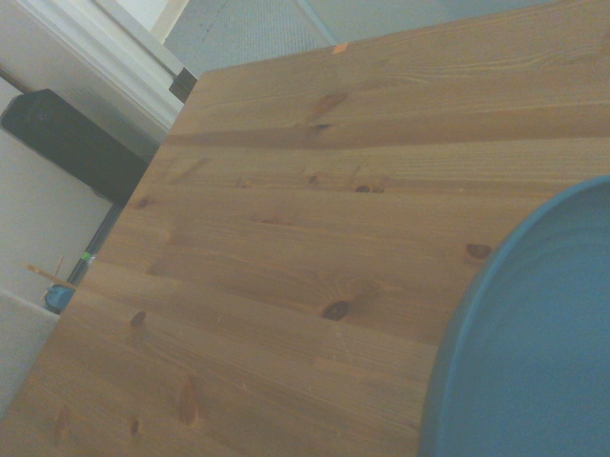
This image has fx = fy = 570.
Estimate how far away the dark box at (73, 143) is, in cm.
230.0
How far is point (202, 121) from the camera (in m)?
0.90
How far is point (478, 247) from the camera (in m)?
0.48
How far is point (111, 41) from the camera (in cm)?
194.8
